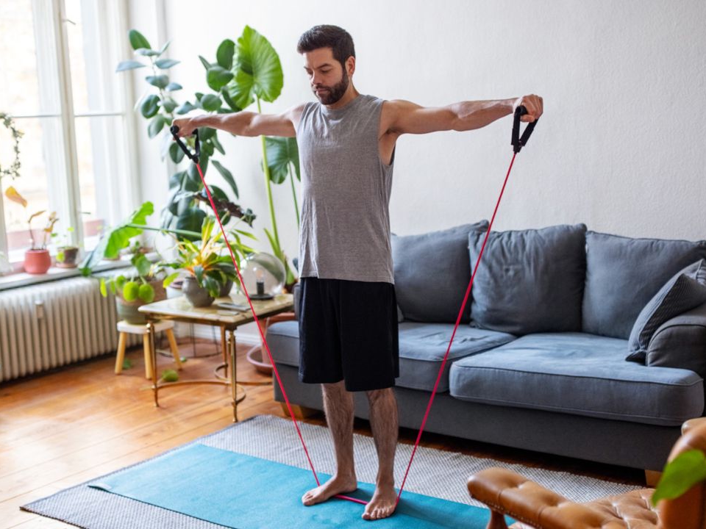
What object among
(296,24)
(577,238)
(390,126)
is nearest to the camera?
(390,126)

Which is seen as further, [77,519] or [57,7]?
[57,7]

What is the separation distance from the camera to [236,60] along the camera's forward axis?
4.65 metres

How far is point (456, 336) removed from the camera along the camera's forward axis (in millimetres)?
3750

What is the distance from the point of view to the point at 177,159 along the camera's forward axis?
16.5 feet

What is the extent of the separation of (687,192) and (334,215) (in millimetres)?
1842

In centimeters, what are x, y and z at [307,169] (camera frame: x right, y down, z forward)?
(-15, -31, 281)

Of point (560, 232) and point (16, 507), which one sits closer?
point (16, 507)

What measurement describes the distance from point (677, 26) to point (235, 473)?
8.58 ft

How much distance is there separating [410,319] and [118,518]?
5.55 ft

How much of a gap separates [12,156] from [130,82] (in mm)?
946

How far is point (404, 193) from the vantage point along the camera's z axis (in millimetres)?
4616

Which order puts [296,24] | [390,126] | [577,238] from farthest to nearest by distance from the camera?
[296,24] → [577,238] → [390,126]

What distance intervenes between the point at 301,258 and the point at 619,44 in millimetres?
1923

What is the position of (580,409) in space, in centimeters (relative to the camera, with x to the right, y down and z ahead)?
(80, 51, 307)

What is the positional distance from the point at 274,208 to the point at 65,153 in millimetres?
1228

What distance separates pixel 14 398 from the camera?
14.5 ft

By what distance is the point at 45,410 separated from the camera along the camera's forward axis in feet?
13.8

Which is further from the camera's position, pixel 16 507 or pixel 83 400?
pixel 83 400

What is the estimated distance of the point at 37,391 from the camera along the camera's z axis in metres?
4.54

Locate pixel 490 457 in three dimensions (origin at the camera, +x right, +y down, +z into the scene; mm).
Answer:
(539, 759, 3424)

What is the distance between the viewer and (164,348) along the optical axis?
17.7ft

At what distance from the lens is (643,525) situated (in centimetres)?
188
